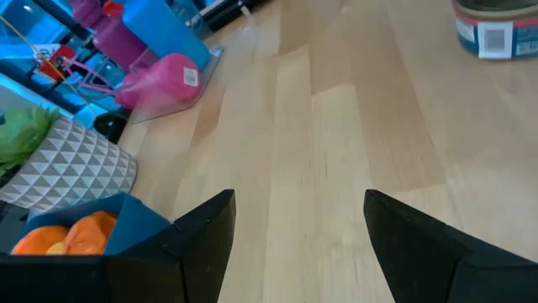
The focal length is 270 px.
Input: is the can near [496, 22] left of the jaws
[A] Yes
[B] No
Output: B
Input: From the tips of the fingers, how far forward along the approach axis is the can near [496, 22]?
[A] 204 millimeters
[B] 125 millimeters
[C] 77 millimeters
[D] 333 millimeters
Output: B
